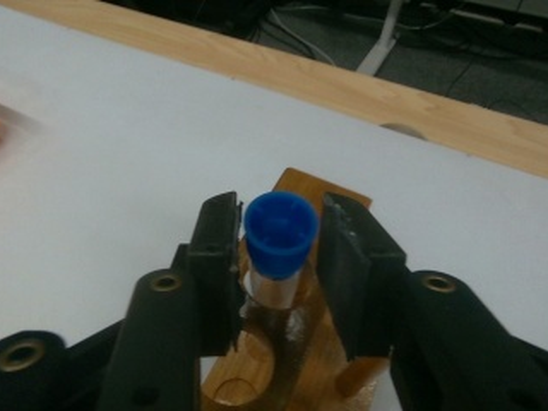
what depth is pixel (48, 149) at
26.1 centimeters

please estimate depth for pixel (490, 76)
152.6 centimeters

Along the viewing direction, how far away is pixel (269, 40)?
161.5 centimeters

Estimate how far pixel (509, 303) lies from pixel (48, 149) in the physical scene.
31.4 centimeters

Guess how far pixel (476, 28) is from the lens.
175.3 centimeters

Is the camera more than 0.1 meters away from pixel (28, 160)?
yes

